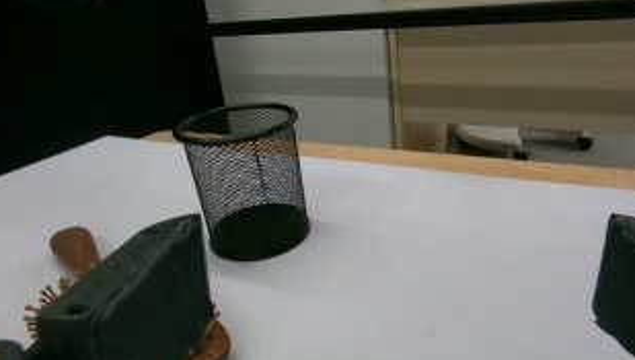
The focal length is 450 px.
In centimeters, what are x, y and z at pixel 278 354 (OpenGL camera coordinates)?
(-2.1, -9.7, -24.6)

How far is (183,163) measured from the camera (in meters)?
0.562

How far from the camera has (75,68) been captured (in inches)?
60.18

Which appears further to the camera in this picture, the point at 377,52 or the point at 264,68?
the point at 264,68

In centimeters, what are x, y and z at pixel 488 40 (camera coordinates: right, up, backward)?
(51.7, 42.2, -132.8)

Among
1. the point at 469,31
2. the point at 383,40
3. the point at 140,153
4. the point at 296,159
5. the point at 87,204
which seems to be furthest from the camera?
the point at 383,40

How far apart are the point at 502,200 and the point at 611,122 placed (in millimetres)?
1144

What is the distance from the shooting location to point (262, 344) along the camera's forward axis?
25.5 centimetres

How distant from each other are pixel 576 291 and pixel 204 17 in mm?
1512

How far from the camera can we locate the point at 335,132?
1702mm

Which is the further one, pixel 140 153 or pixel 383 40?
pixel 383 40

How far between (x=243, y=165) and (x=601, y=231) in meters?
0.260

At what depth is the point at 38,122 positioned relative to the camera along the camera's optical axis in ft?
4.832

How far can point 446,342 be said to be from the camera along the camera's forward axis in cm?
23.3

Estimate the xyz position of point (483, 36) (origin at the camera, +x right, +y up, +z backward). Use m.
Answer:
(0.503, 0.434, -1.327)

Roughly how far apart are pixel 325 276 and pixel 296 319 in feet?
0.148

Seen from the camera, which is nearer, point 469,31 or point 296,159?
point 296,159

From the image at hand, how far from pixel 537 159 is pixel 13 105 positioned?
1.887 m

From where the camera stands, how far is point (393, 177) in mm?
443

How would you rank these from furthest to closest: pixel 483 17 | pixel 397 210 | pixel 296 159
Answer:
1. pixel 483 17
2. pixel 397 210
3. pixel 296 159

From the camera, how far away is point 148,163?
1.895ft

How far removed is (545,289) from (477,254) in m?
0.054

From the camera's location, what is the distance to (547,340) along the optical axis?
22.2 cm
